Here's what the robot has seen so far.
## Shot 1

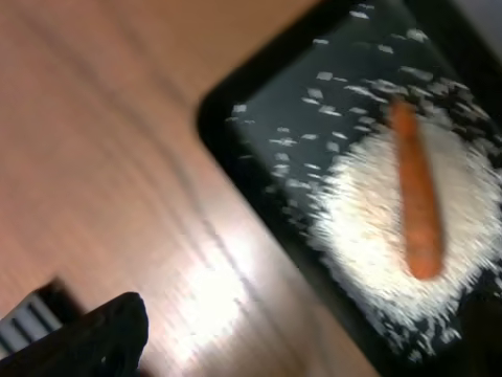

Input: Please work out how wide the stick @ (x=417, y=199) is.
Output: 2.3 cm
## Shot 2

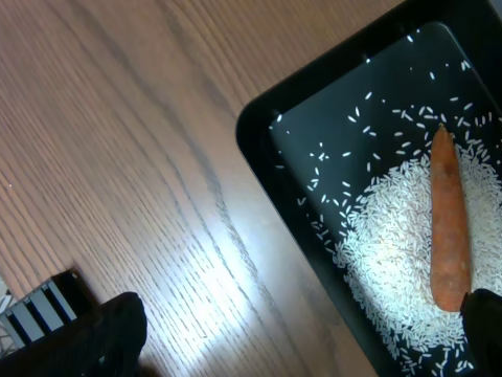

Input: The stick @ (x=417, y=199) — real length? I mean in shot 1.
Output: 12.4 cm
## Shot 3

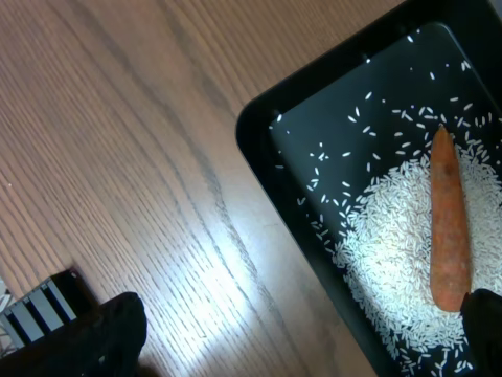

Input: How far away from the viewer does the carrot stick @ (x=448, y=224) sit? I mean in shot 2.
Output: 23.4 cm
